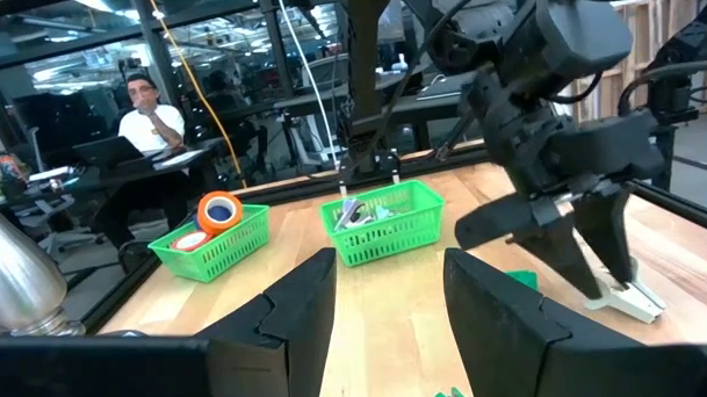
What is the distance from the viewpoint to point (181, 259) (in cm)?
52.3

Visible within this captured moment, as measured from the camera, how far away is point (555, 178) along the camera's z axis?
0.299 meters

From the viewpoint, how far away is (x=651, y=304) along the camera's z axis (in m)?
0.310

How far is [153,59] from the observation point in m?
2.966

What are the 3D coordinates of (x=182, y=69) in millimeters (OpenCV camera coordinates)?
(-1378, -1044, 3017)

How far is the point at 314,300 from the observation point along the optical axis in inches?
2.96

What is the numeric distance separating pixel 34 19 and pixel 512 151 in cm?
416.6

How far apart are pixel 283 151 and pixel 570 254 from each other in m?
2.972

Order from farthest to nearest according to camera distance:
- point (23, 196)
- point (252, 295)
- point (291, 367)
point (23, 196) → point (252, 295) → point (291, 367)

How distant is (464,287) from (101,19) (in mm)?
3984

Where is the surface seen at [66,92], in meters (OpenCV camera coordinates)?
(-2.457, -0.910, 3.186)

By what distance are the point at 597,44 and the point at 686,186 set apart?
2393mm

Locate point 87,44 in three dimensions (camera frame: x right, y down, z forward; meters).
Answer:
(-2.233, -1.291, 3.125)

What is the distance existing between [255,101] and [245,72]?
0.787ft

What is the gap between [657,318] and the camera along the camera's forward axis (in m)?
0.306

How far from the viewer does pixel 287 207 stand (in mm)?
775

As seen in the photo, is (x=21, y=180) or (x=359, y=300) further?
(x=21, y=180)

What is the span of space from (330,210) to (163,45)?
3.152m

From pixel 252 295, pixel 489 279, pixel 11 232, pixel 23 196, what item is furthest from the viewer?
pixel 23 196

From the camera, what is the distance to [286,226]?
2.205 ft

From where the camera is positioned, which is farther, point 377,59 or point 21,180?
point 21,180

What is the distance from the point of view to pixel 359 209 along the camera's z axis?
0.552 metres

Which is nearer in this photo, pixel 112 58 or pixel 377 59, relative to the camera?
pixel 377 59
